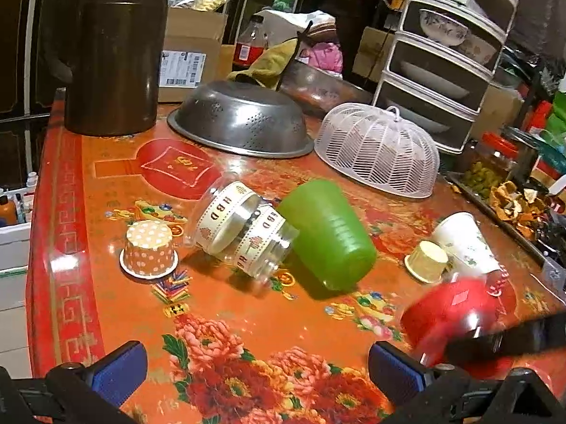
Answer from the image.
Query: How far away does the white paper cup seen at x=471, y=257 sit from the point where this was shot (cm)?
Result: The distance from the camera to the white paper cup seen at x=471, y=257 is 33.8 centimetres.
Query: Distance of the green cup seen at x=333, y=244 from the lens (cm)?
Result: The depth of the green cup seen at x=333, y=244 is 28.3 centimetres.
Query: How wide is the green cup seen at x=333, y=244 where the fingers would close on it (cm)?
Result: The span of the green cup seen at x=333, y=244 from edge to edge is 6.2 centimetres.
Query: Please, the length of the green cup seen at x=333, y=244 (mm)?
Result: Tip to tip, the green cup seen at x=333, y=244 measures about 97 millimetres.
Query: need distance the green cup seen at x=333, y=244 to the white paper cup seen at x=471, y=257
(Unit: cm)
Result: The straight-line distance between the green cup seen at x=333, y=244 and the white paper cup seen at x=471, y=257 is 18.0 centimetres.
